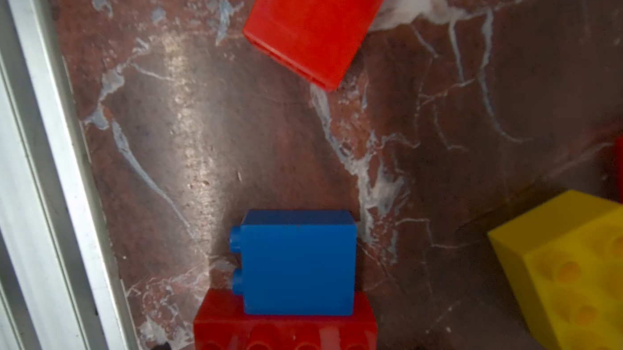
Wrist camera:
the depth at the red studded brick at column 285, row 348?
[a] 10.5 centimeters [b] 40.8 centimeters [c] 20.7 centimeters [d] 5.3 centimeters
[a] 10.5 centimeters
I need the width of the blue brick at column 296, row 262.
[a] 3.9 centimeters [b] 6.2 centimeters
[a] 3.9 centimeters
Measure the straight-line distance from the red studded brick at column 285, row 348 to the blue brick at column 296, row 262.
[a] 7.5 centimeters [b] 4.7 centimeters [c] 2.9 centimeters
[c] 2.9 centimeters
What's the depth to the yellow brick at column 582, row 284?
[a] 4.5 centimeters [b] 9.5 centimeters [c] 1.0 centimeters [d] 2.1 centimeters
[b] 9.5 centimeters
